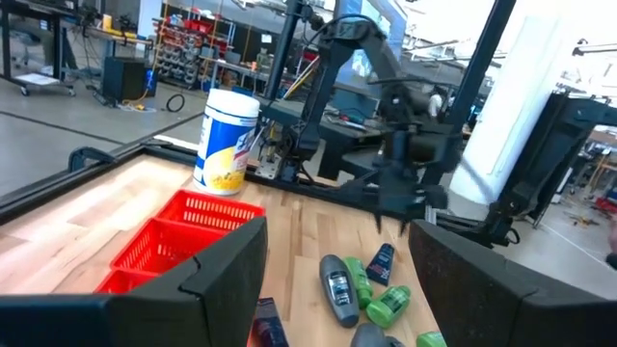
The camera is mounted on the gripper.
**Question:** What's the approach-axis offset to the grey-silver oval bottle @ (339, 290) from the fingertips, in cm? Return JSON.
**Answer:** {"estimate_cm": 25.5}

